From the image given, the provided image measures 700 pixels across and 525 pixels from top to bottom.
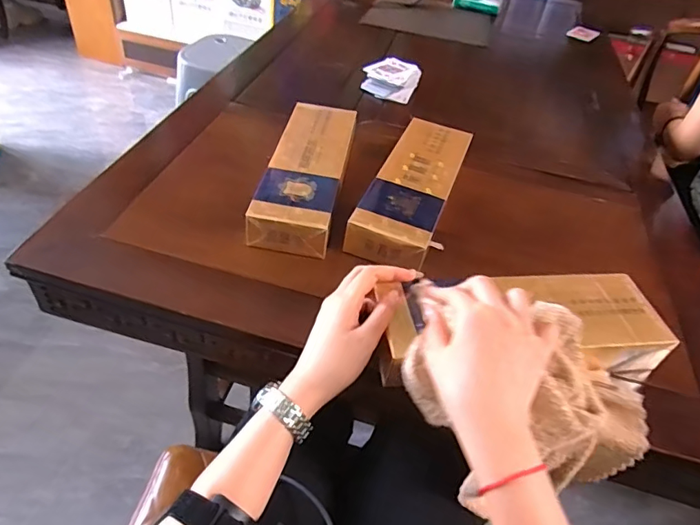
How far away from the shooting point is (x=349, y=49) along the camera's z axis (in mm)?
977

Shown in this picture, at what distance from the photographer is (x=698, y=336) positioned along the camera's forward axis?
1.720ft

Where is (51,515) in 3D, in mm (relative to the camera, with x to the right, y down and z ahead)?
(-609, 516, 961)

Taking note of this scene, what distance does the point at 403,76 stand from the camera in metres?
0.822

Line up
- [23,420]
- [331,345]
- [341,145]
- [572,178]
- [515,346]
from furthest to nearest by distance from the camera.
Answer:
[23,420] → [572,178] → [341,145] → [331,345] → [515,346]

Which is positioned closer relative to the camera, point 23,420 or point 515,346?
point 515,346

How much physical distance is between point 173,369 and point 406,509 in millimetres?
948

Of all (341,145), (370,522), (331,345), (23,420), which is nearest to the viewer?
(331,345)

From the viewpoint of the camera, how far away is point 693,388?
469 millimetres

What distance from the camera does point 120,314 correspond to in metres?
0.509

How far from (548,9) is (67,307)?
1960mm

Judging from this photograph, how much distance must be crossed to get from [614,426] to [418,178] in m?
0.325

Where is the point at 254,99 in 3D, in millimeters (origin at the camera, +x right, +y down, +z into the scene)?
(-159, -270, 797)

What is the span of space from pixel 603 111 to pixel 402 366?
2.462 ft

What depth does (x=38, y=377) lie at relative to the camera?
47.22 inches

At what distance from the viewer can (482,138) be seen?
783mm

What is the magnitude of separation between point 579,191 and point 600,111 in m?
0.308

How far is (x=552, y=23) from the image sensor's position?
188.0 cm

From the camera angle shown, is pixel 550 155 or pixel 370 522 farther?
pixel 550 155

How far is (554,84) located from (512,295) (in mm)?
744

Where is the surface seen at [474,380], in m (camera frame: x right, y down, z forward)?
(0.087, 0.083, 0.346)

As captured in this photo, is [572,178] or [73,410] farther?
[73,410]

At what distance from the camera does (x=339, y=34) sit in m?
1.014
